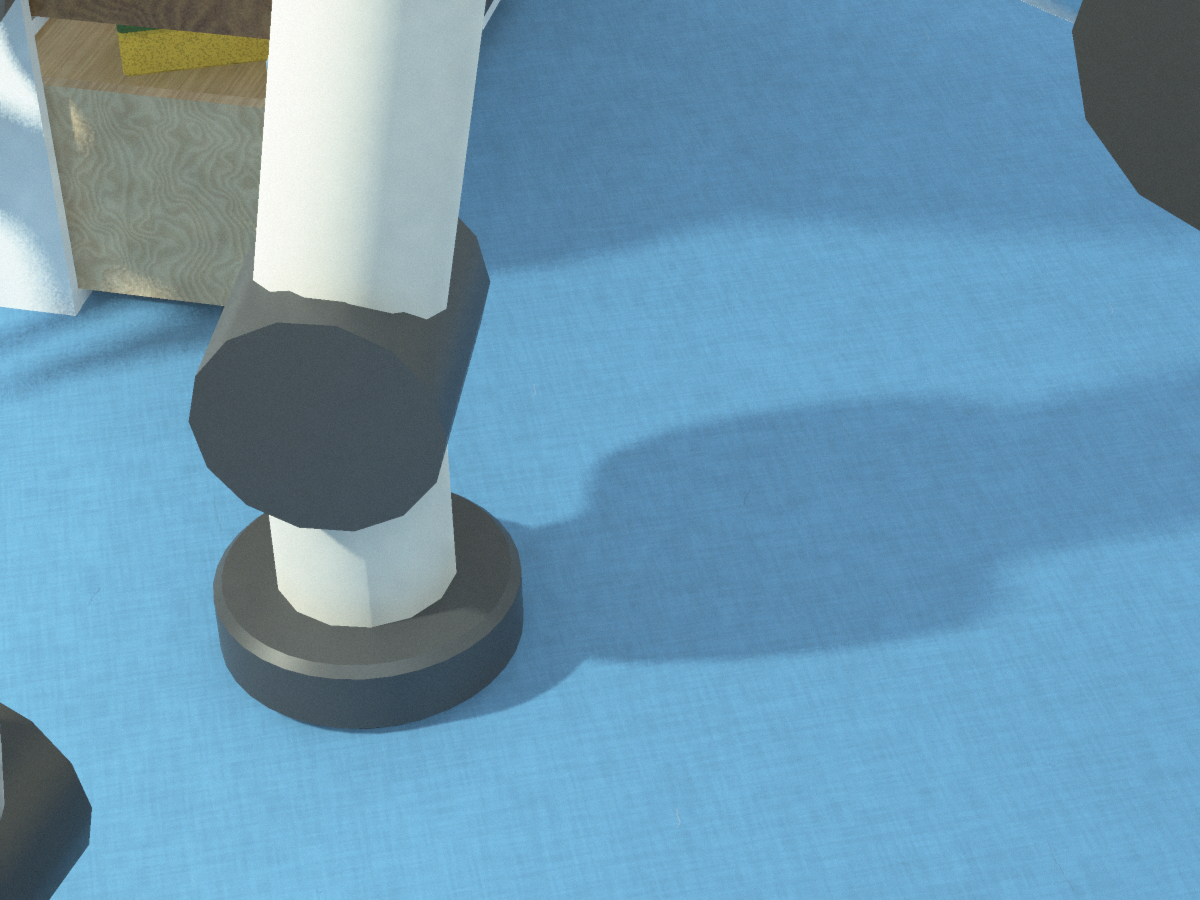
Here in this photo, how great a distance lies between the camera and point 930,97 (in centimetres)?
144.1

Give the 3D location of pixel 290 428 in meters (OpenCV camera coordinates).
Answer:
(-0.117, -0.008, 0.954)

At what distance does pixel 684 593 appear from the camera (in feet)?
3.609

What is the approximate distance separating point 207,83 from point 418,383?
56.9 cm

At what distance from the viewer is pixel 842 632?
1.078 meters

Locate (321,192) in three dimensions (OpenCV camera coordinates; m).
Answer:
(-0.100, -0.092, 0.909)

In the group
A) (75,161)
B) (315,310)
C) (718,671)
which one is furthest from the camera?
(75,161)

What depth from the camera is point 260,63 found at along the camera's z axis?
4.812 ft

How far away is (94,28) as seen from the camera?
4.938 feet

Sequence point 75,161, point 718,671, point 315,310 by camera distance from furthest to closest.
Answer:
point 75,161
point 718,671
point 315,310

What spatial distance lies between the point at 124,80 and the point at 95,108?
9.56 inches

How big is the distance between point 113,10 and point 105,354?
174mm

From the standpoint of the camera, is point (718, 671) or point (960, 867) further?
point (718, 671)

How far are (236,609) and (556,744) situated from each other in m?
0.144

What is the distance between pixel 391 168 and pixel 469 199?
46.2 cm

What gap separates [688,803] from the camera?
99.9 centimetres

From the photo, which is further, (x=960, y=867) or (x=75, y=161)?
(x=75, y=161)

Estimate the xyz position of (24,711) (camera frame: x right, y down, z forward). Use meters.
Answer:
(-0.238, 0.108, 1.049)

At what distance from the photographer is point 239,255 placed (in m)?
1.250

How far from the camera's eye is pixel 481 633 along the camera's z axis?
40.67 inches

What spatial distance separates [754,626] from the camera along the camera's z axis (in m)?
1.082

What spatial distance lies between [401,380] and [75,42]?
0.642 metres
